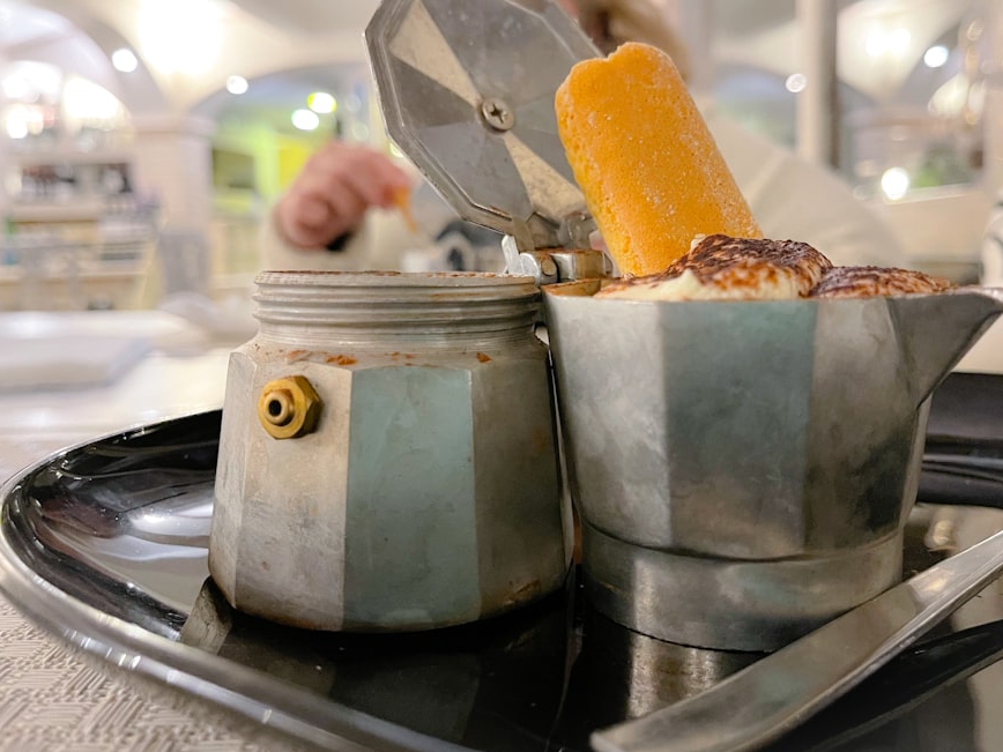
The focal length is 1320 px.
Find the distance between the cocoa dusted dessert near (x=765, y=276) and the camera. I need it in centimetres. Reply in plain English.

Around 28.2 centimeters.

